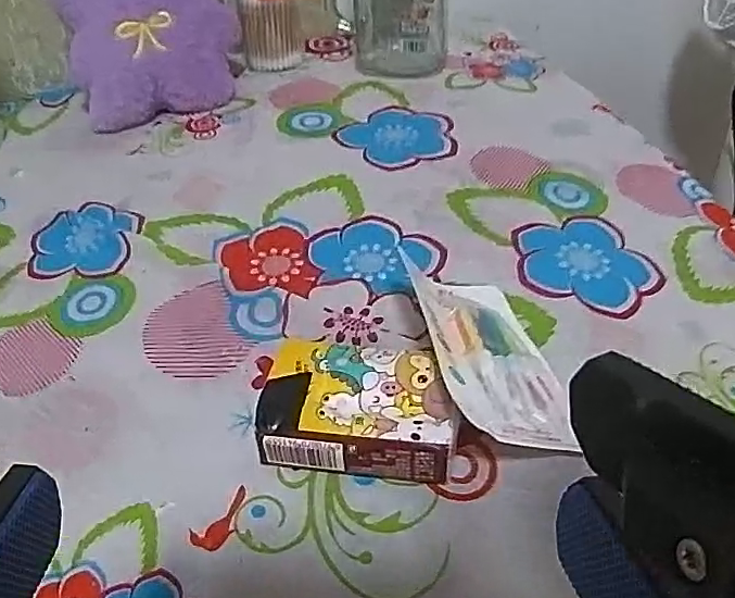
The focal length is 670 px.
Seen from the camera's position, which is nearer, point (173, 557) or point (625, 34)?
point (173, 557)

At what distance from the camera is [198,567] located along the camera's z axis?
220mm

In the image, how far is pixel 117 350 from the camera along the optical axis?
304mm

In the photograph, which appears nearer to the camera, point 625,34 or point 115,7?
point 115,7

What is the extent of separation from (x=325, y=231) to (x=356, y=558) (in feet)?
0.646

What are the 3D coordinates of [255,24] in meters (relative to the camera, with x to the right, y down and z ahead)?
(-0.092, -0.233, 0.530)

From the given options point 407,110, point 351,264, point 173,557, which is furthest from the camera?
point 407,110

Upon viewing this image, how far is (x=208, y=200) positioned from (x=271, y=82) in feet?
0.610

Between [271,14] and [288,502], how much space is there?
1.404ft

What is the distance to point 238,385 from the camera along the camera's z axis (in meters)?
0.287

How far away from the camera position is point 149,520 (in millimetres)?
234

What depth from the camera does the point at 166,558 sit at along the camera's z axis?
222 mm

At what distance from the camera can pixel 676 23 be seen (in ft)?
2.397

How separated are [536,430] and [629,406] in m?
0.161

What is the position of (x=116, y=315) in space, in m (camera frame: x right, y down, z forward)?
(-0.127, 0.009, 0.323)

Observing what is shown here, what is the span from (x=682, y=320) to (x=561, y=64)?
1.692 feet

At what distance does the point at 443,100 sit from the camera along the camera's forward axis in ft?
1.637

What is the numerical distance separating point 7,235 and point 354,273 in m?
0.231

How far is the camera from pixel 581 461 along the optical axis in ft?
0.819

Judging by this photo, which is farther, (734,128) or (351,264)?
(734,128)

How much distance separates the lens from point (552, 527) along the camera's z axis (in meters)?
0.228

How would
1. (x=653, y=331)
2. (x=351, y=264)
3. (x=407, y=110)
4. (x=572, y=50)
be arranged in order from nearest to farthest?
(x=653, y=331), (x=351, y=264), (x=407, y=110), (x=572, y=50)

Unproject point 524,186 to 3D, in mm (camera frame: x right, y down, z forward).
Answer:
(97, -68, 399)
